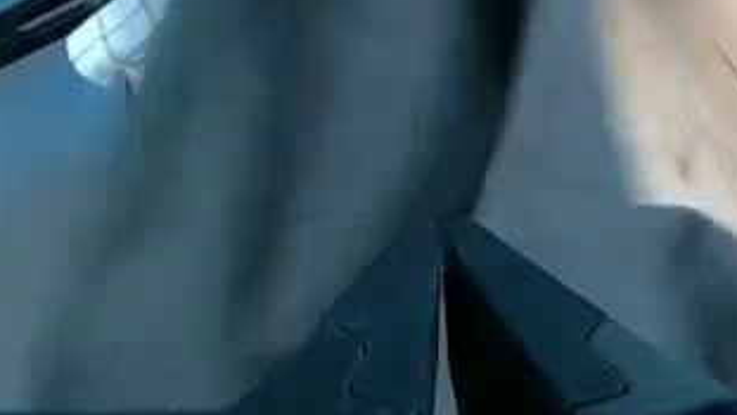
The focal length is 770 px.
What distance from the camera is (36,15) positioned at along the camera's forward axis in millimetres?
900

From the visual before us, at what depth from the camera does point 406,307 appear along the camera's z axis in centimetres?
7.7

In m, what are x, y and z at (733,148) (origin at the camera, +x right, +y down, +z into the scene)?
(0.254, -0.042, 0.531)

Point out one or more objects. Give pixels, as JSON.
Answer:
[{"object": "towel", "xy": [373, 5]}]

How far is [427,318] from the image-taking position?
76mm

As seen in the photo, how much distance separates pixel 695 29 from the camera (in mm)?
581

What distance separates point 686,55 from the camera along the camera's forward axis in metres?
0.574

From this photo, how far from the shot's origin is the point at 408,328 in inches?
2.86

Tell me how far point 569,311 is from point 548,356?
0.033ft

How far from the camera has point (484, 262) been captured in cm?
9.0

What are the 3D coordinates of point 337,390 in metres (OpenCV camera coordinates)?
(-0.002, 0.014, 0.062)

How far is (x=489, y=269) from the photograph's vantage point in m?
0.088
